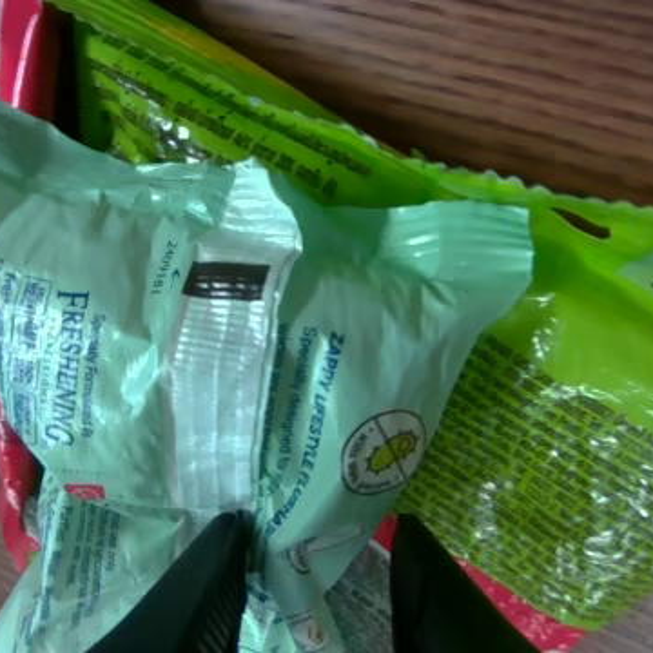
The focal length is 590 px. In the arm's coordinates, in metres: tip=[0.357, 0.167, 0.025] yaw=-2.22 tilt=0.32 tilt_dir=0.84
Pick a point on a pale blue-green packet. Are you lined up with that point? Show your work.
Pale blue-green packet: at (71, 225)
Where the gripper would land: (316, 540)
Gap right in the image: about -0.037 m
Gap up in the image: about 0.049 m
Image right, in the arm's axes = (cos(yaw), sin(yaw)) = (cos(-2.22), sin(-2.22)) = (-0.605, -0.797)
Image up, in the arm's axes = (-sin(yaw), cos(yaw)) = (0.797, -0.605)
Move = gap right * image right + gap up * image up = -0.037 * (-0.605, -0.797) + 0.049 * (0.797, -0.605) = (0.061, 0.000) m
New position = tip + move = (0.357, 0.167) + (0.061, 0.000) = (0.418, 0.167) m
Distance to move = sqrt(0.061^2 + 0.000^2) = 0.061 m
Lined up (within 0.02 m)? 0.061 >= 0.02, so no
